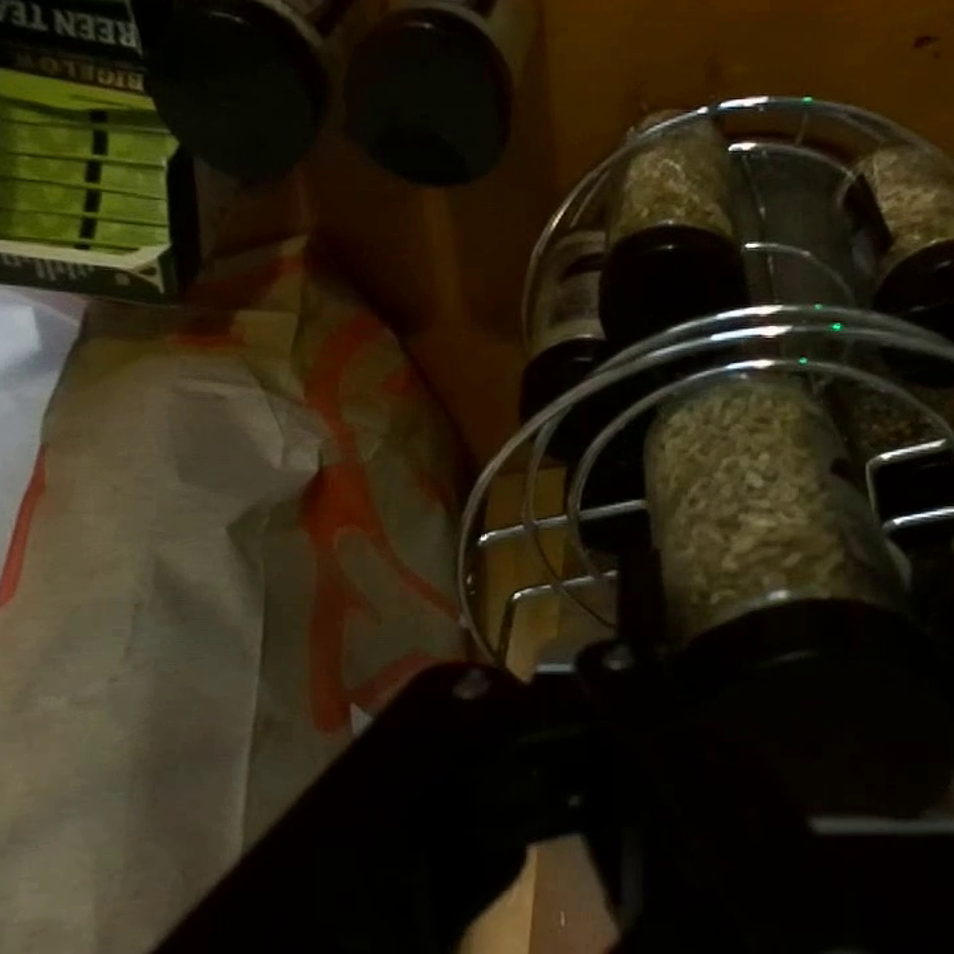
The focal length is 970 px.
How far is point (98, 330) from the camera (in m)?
0.35
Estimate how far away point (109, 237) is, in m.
0.32
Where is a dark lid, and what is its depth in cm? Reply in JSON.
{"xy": [431, 81], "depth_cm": 25.8}
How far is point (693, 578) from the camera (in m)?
0.16
